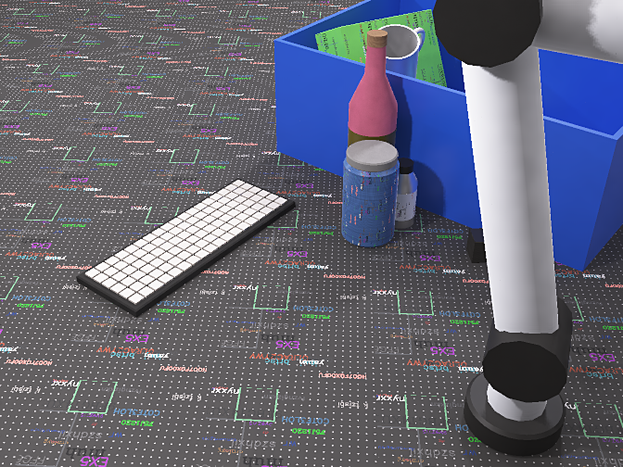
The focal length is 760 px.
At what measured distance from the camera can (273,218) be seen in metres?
1.238

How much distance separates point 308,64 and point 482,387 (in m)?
0.651

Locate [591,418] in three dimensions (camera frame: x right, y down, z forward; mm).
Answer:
(330, 219, 906)

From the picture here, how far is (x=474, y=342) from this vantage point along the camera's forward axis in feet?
3.321

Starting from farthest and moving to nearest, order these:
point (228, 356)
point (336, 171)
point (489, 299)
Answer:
point (336, 171)
point (489, 299)
point (228, 356)

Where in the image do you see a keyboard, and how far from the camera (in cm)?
(184, 246), 115.8 cm

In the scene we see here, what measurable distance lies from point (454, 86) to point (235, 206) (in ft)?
1.985

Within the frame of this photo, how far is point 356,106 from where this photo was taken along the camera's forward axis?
1161mm

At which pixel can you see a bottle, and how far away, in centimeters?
[406,195], 119.5 centimeters

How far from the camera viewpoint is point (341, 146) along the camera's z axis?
1334 millimetres

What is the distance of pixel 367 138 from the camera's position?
3.855ft

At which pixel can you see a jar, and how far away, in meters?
[370, 193], 1.123 meters

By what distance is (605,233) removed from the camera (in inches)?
46.13

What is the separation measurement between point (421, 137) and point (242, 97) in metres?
0.557

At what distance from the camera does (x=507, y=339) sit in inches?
30.99

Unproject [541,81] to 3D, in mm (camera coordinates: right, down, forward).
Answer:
(442, -293, 1468)

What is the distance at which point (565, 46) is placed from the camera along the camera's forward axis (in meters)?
0.629

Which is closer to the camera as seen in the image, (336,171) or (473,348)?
(473,348)

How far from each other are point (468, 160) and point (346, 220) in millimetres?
210

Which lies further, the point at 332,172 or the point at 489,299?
the point at 332,172
